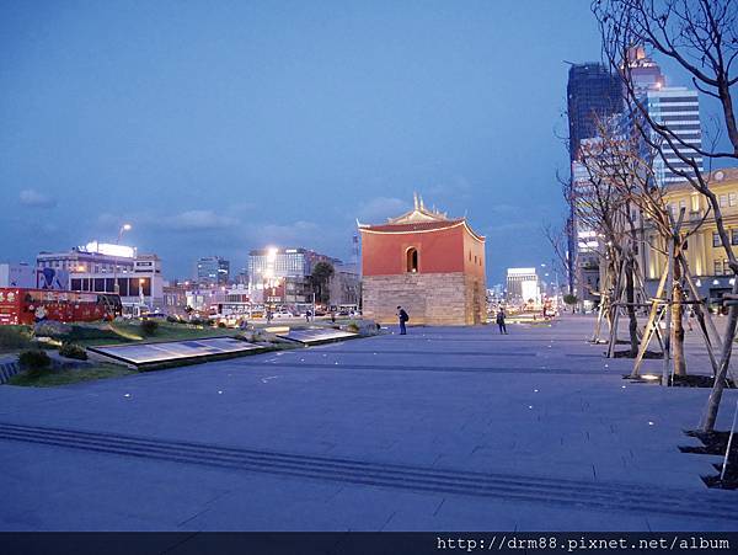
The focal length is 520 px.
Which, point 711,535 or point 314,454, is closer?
point 711,535

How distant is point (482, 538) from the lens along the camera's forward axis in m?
4.20

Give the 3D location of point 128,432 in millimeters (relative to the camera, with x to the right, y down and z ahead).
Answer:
(-3777, 2434, 8133)

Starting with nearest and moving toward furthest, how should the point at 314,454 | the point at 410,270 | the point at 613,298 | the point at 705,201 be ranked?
the point at 314,454, the point at 613,298, the point at 410,270, the point at 705,201

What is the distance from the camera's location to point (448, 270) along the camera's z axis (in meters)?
45.9

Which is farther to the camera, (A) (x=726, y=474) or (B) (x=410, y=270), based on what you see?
(B) (x=410, y=270)

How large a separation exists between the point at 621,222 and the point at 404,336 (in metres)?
14.8

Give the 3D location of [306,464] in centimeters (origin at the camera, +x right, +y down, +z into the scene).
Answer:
(-76, 230, 637)

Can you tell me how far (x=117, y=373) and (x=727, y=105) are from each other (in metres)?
16.0

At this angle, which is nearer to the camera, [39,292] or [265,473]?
[265,473]

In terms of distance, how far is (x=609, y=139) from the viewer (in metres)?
15.7

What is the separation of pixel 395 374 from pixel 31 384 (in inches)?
383

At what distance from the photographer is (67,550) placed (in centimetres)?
414

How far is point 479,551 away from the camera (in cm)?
398

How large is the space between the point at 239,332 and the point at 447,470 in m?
22.0

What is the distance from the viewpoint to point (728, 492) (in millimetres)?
5086

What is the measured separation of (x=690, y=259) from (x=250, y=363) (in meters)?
65.6

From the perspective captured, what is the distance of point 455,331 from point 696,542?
33.9 m

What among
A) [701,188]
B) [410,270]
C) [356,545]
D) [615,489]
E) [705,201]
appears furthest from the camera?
[705,201]

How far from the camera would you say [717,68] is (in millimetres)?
7258

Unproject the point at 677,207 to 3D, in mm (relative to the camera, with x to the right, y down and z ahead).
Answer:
(41433, -9428, 69625)

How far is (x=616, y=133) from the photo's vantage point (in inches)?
738

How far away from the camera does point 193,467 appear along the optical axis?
6414 millimetres
